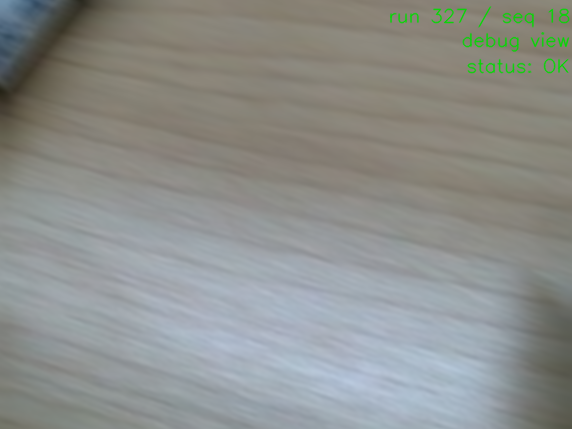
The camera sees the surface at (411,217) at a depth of 112 mm.
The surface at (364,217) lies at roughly 112 mm from the camera.
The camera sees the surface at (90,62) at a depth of 119 mm.
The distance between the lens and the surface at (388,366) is 102 mm.
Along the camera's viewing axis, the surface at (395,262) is 109 mm out.
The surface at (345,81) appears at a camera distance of 122 mm.
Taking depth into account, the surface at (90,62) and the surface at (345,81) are 45 mm apart.
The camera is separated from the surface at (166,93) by 118 mm.
